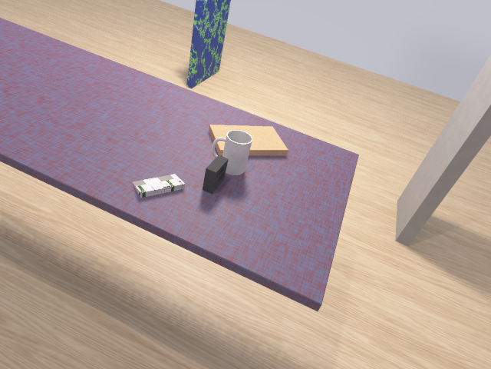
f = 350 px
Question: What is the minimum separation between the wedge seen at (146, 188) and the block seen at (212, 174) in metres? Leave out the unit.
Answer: 0.049

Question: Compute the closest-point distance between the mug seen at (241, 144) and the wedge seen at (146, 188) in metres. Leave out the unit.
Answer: 0.132

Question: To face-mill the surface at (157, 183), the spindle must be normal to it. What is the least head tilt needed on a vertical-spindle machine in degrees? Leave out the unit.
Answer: 15

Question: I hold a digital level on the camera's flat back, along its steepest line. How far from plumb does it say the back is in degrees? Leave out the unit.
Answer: 37

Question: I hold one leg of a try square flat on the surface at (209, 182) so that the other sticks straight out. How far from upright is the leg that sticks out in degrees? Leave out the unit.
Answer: 90

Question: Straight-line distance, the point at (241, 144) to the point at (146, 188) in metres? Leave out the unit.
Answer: 0.290

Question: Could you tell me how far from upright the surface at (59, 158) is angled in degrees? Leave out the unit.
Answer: 90

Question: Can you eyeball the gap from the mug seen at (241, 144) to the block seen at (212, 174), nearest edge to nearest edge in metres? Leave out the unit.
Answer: 0.034

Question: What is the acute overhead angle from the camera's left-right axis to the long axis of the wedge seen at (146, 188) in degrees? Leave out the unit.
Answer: 32

